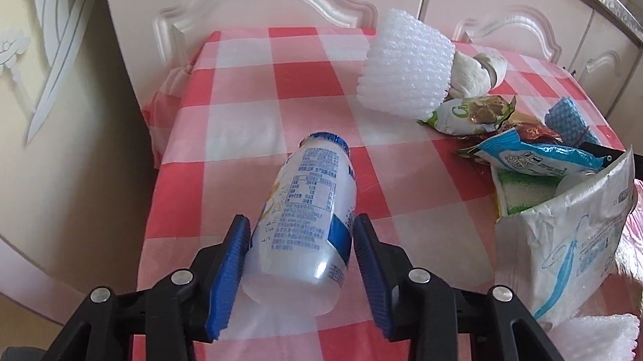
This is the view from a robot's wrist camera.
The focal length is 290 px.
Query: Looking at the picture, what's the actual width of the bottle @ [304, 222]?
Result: 1.4 in.
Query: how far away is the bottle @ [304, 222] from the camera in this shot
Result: 3.9 in.
